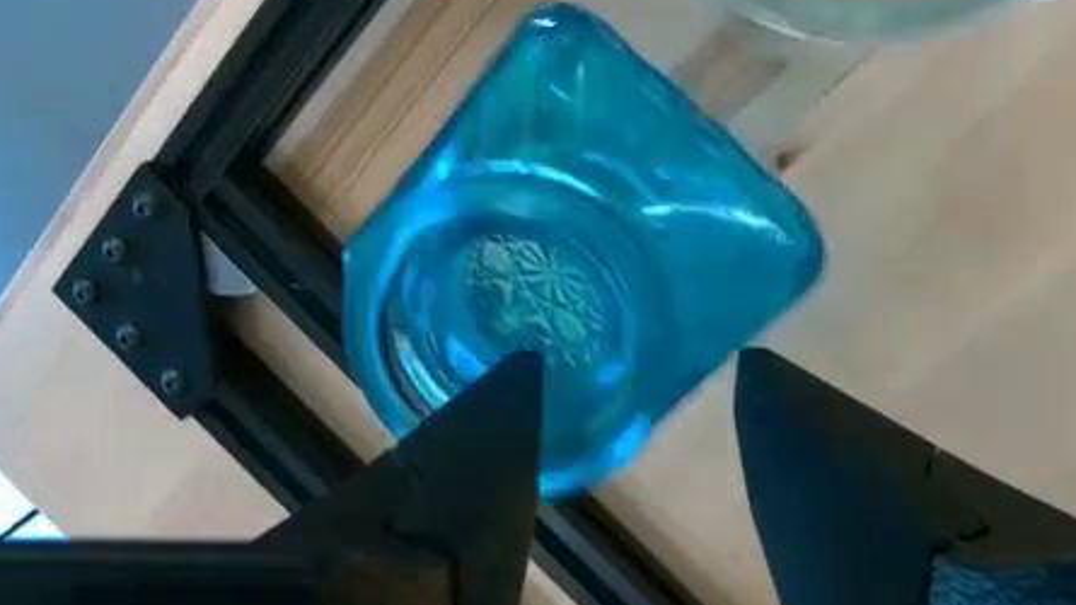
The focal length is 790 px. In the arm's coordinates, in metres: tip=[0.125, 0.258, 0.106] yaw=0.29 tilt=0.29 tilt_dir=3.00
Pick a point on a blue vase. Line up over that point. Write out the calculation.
Blue vase: pixel (574, 279)
Spot straight below the gripper: (670, 345)
Error right in the picture ≈ -0.016 m
Error up in the picture ≈ 0.011 m
Picture right, in the arm's axes = (cos(yaw), sin(yaw)) = (cos(0.29), sin(0.29)) = (0.958, 0.286)
Picture up, in the arm's axes = (-sin(yaw), cos(yaw)) = (-0.286, 0.958)
Move = error right × picture right + error up × picture up = -0.016 × (0.958, 0.286) + 0.011 × (-0.286, 0.958) = (-0.018, 0.006) m
New position = tip + move = (0.125, 0.258) + (-0.018, 0.006) = (0.107, 0.264) m
Distance to move = √((-0.018)² + 0.006²) = 0.019 m
Already lined up (within 0.02 m)? 0.019 < 0.02, so yes
